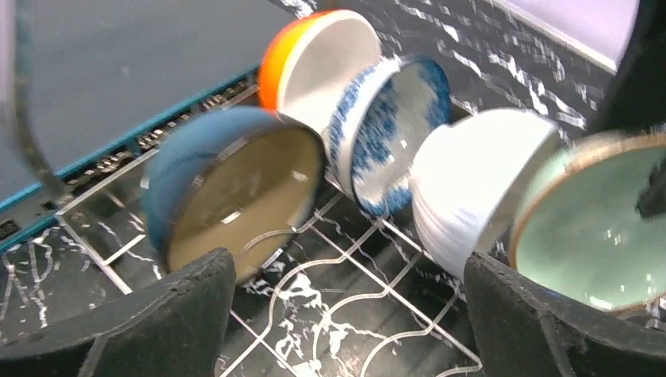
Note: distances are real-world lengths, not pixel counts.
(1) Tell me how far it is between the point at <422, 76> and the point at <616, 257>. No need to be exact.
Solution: approx. 0.18 m
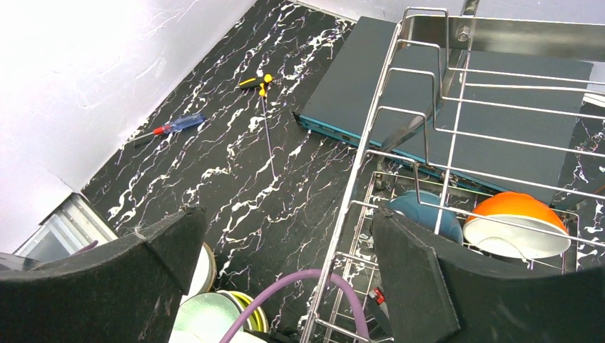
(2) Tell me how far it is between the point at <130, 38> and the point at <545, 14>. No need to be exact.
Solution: approx. 0.78 m
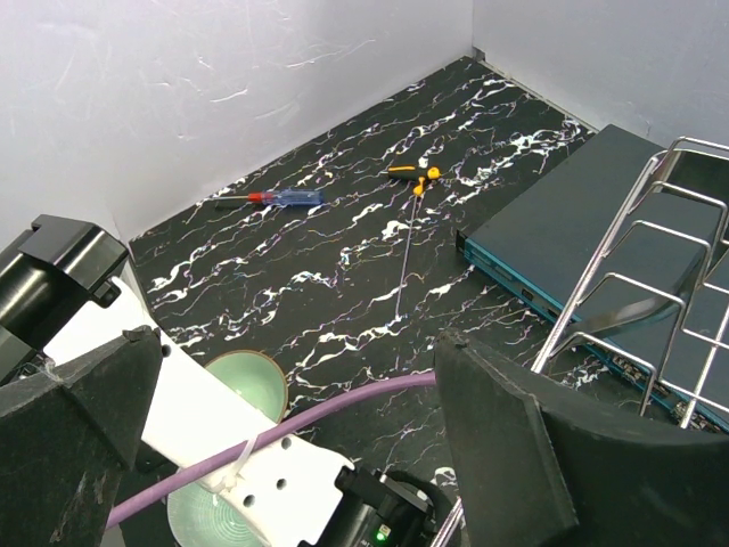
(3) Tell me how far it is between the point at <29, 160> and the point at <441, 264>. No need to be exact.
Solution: approx. 0.57 m
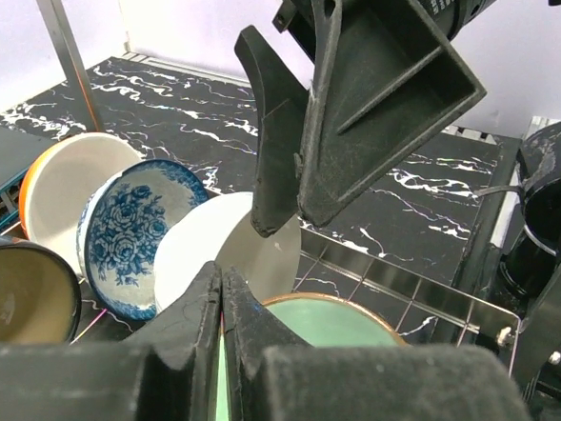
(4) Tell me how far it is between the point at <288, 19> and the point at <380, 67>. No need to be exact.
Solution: approx. 0.09 m
